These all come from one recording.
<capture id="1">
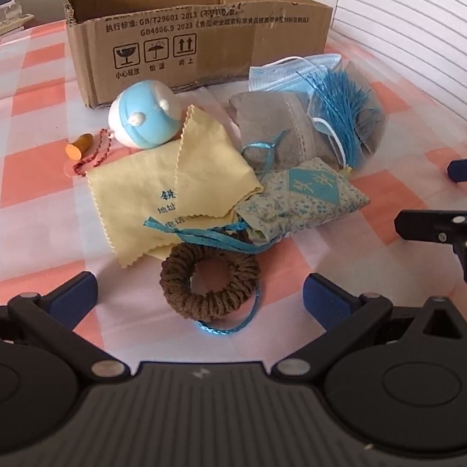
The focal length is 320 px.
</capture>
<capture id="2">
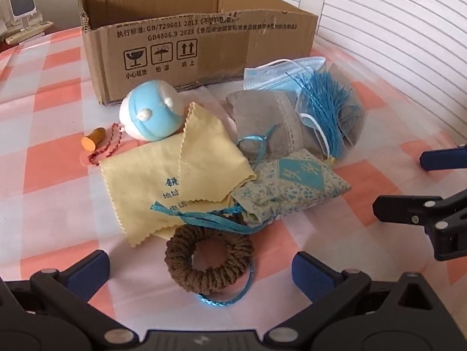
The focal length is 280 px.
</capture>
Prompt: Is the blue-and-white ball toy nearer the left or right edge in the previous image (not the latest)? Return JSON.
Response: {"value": "left"}

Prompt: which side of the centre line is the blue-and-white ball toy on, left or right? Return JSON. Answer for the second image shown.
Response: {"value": "left"}

